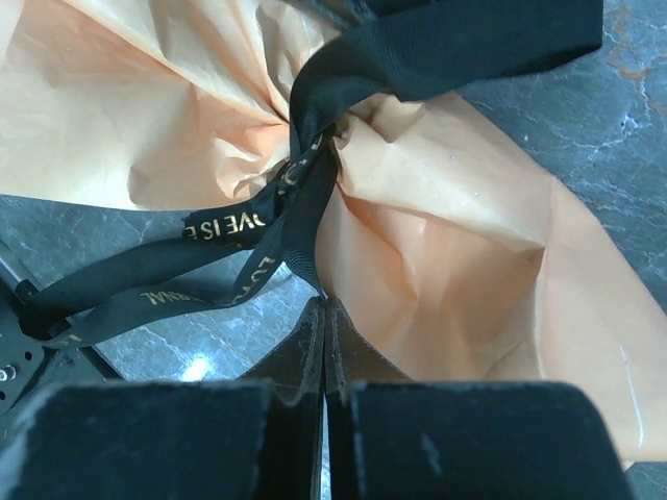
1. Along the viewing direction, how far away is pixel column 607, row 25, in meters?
~0.165 meters
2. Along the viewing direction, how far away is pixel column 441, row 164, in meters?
~0.132 meters
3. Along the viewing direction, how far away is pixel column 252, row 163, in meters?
~0.171 meters
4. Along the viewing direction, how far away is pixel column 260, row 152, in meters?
~0.170 meters
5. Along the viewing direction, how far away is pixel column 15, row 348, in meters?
~0.260 meters
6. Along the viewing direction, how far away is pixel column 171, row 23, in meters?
~0.139 meters
